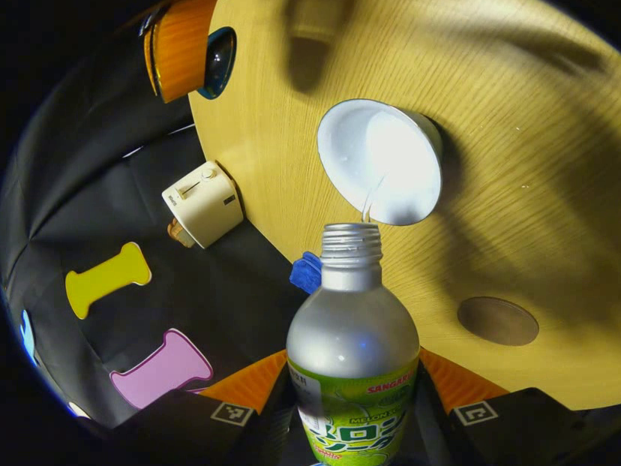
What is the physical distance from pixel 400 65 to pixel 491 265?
166 millimetres

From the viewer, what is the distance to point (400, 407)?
82 mm

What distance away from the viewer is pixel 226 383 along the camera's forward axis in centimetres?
8.9

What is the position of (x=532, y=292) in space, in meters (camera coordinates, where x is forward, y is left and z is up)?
(0.115, -0.159, -0.048)

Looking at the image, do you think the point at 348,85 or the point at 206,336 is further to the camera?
the point at 206,336

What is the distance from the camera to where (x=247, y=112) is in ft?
0.889

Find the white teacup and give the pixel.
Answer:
[381,158]

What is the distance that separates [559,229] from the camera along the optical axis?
0.080 metres

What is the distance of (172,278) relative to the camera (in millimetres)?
468

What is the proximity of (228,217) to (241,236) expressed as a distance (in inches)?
2.40

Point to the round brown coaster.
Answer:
[498, 321]

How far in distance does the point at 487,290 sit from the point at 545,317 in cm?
6.3

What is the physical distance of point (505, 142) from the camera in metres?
0.084

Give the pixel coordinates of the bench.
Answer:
(549,196)

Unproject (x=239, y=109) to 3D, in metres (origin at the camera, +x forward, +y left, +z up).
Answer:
(0.280, 0.105, 0.189)

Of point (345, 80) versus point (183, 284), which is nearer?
point (345, 80)

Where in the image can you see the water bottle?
(352, 347)

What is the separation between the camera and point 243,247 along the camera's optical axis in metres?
0.562

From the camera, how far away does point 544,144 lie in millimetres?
66
